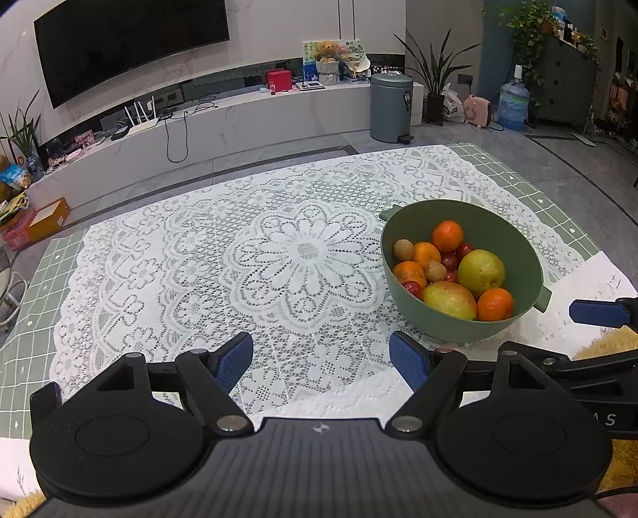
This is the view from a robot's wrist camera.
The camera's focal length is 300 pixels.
- Estimate the distance from the camera to the spot at (241, 464). [millimetres] Digits only.
= 47
- How far is the spot at (85, 201) from me, looking through this camera? [millimetres] Digits only.
= 1456
- Does the spot at (255, 146) fall at a range of less than 900 millimetres from the camera?
= no
- distance camera the spot at (258, 244)
[millimetres] Digits only.
= 447
